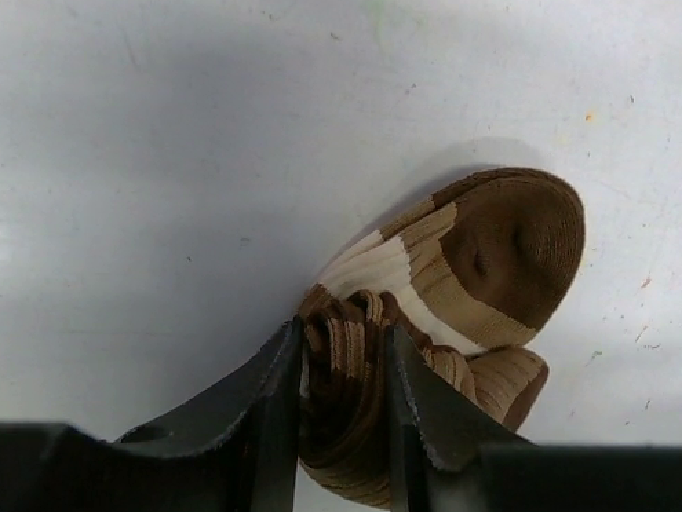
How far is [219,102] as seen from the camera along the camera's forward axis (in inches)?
4.97

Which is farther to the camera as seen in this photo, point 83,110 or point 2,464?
point 83,110

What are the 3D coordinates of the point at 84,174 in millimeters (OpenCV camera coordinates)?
(-55, -18, 118)

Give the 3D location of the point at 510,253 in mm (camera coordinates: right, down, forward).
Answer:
(54, -1, 169)

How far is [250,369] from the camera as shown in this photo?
10.6 cm

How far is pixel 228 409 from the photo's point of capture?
8.6 centimetres

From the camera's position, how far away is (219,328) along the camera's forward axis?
5.69 inches

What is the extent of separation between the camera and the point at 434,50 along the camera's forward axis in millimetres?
147

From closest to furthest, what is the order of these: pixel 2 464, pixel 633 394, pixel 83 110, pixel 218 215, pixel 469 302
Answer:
pixel 2 464 → pixel 83 110 → pixel 218 215 → pixel 469 302 → pixel 633 394

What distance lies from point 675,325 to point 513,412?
0.140 metres

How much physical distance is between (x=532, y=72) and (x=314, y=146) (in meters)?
0.076

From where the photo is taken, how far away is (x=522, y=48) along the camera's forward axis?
0.160 meters

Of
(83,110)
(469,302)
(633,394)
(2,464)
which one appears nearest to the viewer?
(2,464)

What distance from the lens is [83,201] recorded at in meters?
0.120

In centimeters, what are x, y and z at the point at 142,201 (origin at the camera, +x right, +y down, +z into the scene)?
(-4.5, -1.2, 12.6)

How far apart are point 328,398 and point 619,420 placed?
195 millimetres

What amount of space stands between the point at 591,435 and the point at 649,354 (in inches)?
1.93

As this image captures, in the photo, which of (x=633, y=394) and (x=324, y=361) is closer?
(x=324, y=361)

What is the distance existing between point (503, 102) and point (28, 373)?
147 mm

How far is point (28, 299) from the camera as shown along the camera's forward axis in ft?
0.398

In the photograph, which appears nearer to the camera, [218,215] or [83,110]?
[83,110]

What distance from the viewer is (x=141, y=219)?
12.7 cm

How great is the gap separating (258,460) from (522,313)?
122 millimetres
